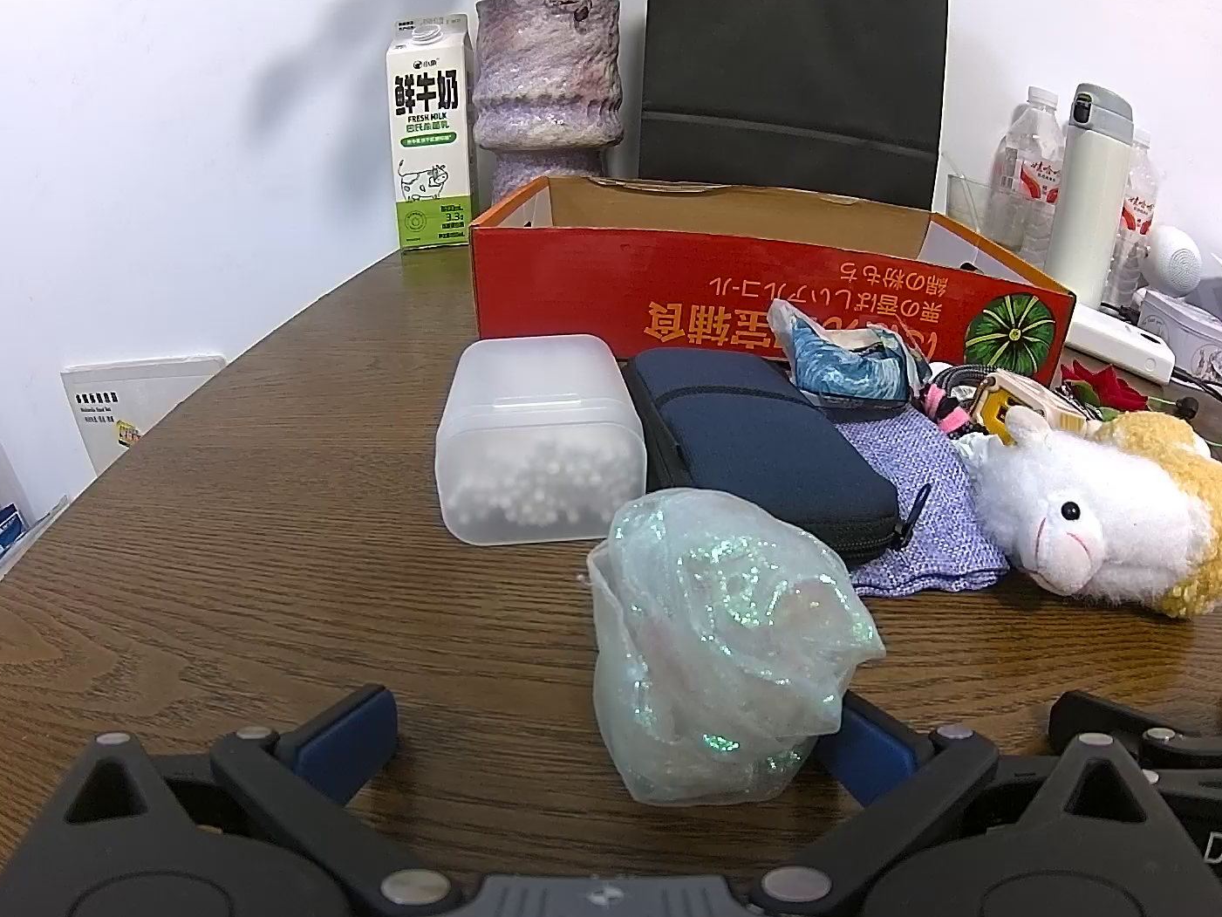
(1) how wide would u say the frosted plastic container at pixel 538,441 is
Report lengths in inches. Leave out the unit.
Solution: 2.4
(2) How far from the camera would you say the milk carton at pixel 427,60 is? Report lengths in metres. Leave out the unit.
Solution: 0.443
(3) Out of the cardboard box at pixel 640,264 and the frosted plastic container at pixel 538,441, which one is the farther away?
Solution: cardboard box
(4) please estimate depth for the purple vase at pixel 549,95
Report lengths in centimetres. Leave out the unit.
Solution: 43.5
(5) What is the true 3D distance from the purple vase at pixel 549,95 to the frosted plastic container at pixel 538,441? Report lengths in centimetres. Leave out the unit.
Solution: 40.9
